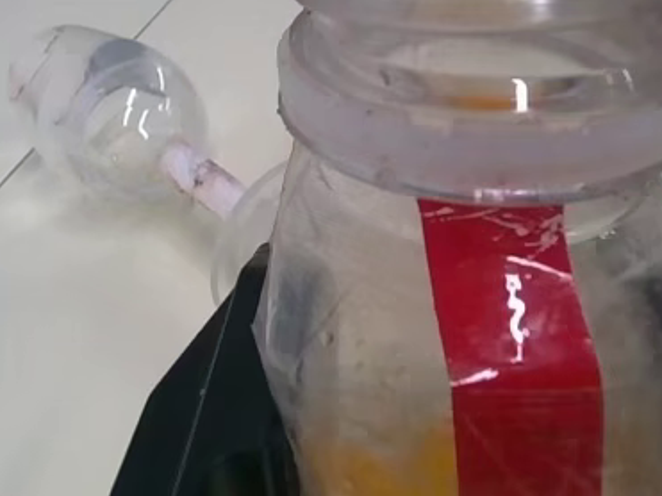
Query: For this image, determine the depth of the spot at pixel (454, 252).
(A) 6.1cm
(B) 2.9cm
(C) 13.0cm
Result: (A)
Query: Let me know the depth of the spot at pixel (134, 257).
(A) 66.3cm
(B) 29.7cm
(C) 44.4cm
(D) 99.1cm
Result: (B)
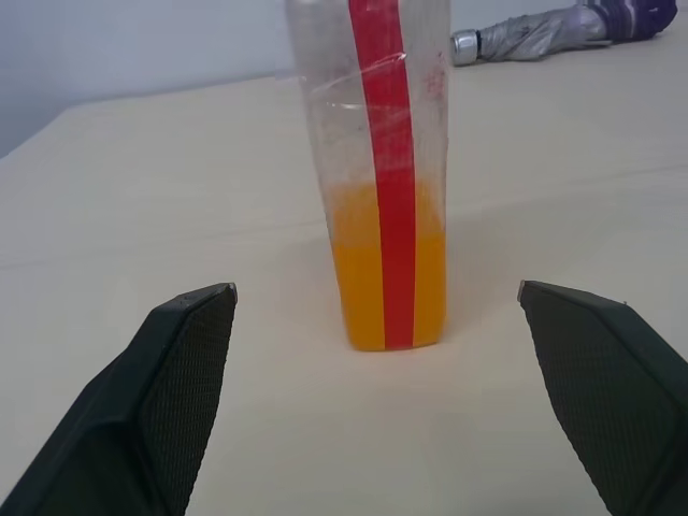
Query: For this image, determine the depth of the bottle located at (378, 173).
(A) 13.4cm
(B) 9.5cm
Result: (A)
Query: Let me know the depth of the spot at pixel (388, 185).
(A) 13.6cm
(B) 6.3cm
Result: (A)
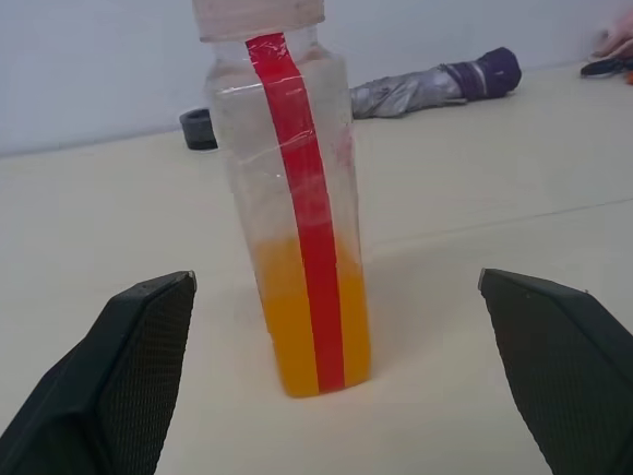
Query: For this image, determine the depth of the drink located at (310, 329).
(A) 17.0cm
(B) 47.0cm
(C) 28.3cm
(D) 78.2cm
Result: (A)
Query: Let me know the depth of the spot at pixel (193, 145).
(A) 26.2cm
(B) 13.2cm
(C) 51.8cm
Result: (C)
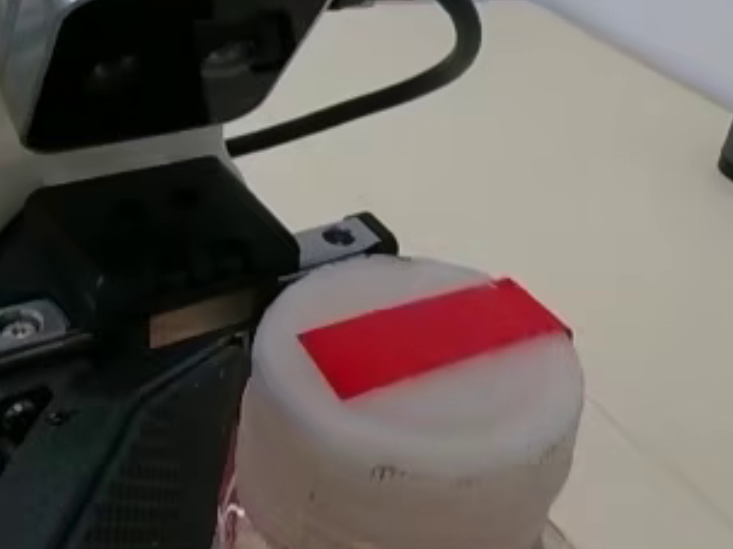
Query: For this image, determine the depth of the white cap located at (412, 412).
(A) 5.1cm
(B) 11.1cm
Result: (B)
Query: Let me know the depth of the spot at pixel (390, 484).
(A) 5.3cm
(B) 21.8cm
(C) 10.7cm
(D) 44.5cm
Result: (C)
